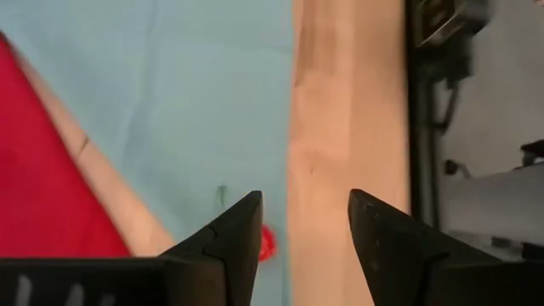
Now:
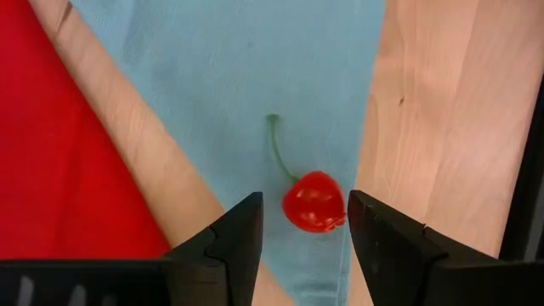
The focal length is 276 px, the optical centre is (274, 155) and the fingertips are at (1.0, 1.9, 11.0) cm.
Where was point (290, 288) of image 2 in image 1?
out of view
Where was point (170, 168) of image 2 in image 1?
[153, 238]
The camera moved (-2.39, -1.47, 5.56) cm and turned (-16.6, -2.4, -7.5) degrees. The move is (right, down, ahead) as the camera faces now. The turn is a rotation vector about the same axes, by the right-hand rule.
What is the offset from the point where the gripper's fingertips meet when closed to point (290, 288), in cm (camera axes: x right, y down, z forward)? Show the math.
In image 1: out of view, so can't triangulate
Depth by eye ~ 11.1 cm
Right of the camera = (x - centre x) * depth / focal length = (290 - 274) * 11.1 / 276 = 0.6 cm
Down from the camera = (y - centre y) * depth / focal length = (288 - 155) * 11.1 / 276 = 5.3 cm
From the fingertips = (right, down, depth) - fingertips = (0.6, 5.3, 11.1) - (1.0, 1.9, 11.0) = (-0.4, 3.4, 0.1) cm
Would closing now pinch that exact spot? no
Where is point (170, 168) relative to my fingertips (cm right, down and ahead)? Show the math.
In image 1: (153, 238)
Lens distortion: small
Without the rotation = (153, 238) rotated by (16.6, 2.4, 7.5) degrees = (166, 140)
Parallax in y = 140 - 168 = -28 px
Pixels from centre = 140 - 155 = -15 px
Depth = (focal length * move down - pixels from centre * move ahead) / parallax = (276 * (-1.47) - (-15) * 5.56) / (-28) = (-405.72 - (-83.4)) / (-28) = -322.32 / (-28) = 11.5 cm
Right of the camera = (x - centre x) * depth / focal length = (170 - 274) * 11.5 / 276 = -4.3 cm
Down from the camera = (y - centre y) * depth / focal length = (168 - 155) * 11.5 / 276 = 0.5 cm
From the fingertips = (right, down, depth) - fingertips = (-4.3, 0.5, 11.5) - (1.0, 1.9, 11.0) = (-5.3, -1.4, 0.5) cm
Would closing now pinch that exact spot? no
